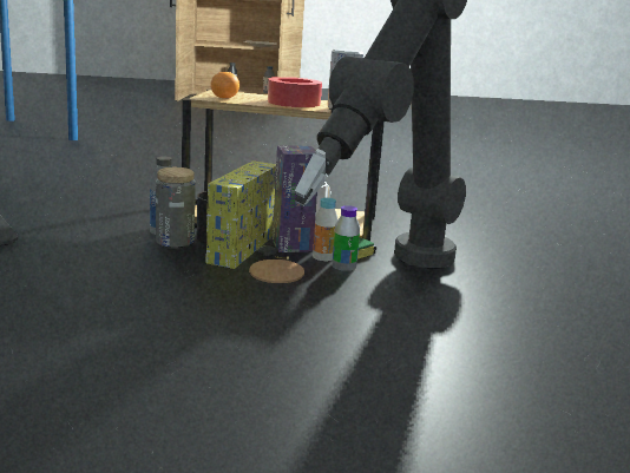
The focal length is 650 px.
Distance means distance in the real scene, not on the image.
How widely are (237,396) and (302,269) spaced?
1.348 ft

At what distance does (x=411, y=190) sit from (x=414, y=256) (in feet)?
0.420

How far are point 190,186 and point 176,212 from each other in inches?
2.21

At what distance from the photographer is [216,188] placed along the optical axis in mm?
1161

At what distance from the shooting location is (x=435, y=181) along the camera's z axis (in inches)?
47.98

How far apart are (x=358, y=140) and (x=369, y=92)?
7.6 cm

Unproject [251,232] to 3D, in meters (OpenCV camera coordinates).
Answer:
(-0.121, -0.008, 1.253)

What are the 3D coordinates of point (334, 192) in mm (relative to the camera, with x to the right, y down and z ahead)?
(51, -116, 1713)

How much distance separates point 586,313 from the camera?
3.698 feet

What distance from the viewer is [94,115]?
97.86 inches

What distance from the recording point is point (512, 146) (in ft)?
8.095

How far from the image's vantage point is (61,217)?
1396mm

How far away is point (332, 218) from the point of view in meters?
1.242

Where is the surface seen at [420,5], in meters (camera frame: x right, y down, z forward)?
(0.169, -0.371, 1.019)

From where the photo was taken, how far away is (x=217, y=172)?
182.1 centimetres

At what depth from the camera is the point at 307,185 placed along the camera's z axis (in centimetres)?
92.4
